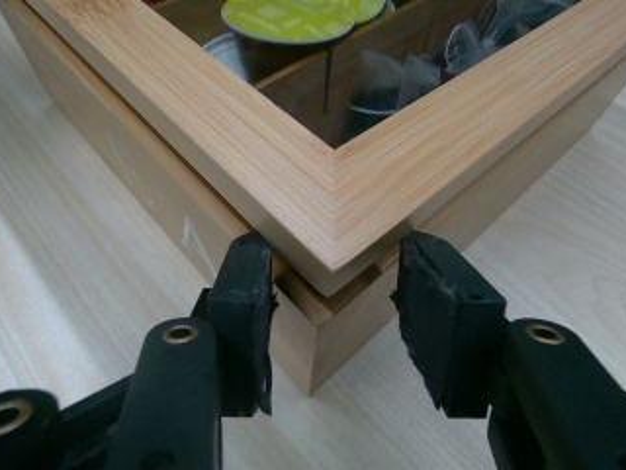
[request] What's the distance to pixel [237, 322] from the camera position? Use a full sentence.
[reply] The picture puts pixel [237, 322] at a depth of 7.0cm.
[request] Depth reading at pixel [77, 306]? Use a full sentence.
[reply] The estimated depth of pixel [77, 306] from the camera is 18.0cm.
[request] Where along the depth axis is pixel [288, 447], counting from the camera? Use a full sentence.
[reply] The distance between the lens and pixel [288, 447] is 15.4cm.
[request] Hey, which is nearer the camera, pixel [503, 163] or pixel [190, 235]? Use a full sentence.
[reply] Between pixel [503, 163] and pixel [190, 235], the one more in the foreground is pixel [503, 163].
[request] Distance from camera to pixel [374, 79]: does it exceed 30cm? Answer yes or no.
[reply] no
[request] I'd like to know the distance between pixel [237, 322] and pixel [190, 235]. Use a full sentence.
[reply] The vector from pixel [237, 322] to pixel [190, 235] has a length of 9.9cm.
